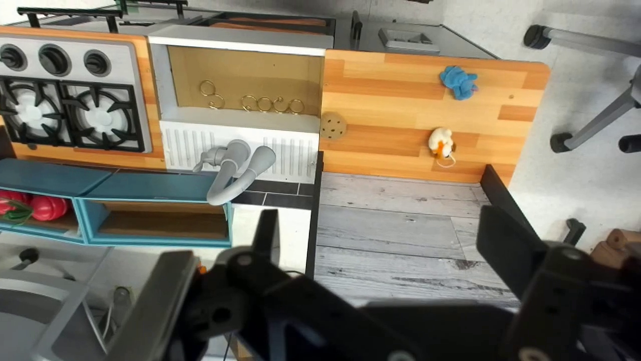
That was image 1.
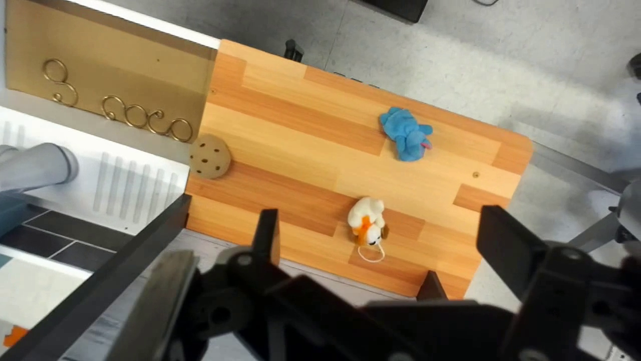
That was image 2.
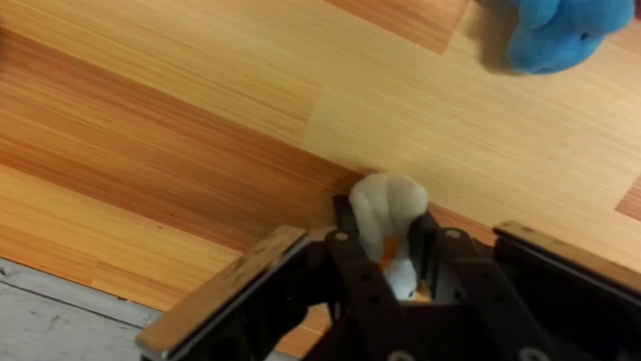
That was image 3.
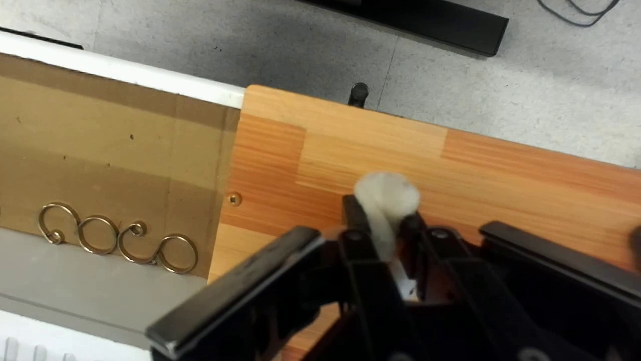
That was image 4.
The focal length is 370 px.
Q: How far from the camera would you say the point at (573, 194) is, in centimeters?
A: 19.6 cm
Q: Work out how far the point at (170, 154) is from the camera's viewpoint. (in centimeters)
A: 31.0 cm
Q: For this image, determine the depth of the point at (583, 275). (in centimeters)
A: 10.3 cm
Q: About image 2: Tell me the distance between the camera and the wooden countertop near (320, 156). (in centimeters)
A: 45.9 cm
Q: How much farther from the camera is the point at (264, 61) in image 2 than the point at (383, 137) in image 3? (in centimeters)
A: 28.2 cm
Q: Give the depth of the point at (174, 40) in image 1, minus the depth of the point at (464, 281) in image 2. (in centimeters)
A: 22.2 cm
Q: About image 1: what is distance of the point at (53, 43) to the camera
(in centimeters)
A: 71.3 cm
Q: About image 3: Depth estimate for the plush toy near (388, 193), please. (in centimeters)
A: 15.2 cm
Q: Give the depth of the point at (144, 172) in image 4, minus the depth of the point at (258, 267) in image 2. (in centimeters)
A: 21.0 cm
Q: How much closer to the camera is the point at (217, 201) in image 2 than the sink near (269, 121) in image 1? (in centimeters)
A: 31.7 cm
